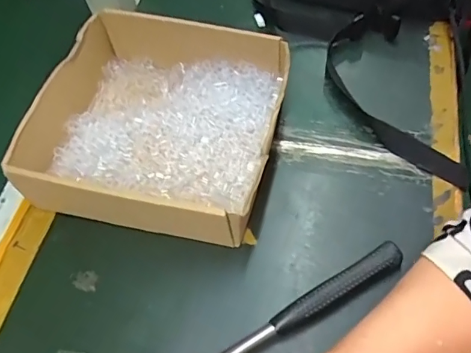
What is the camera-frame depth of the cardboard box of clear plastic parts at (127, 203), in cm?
45.0
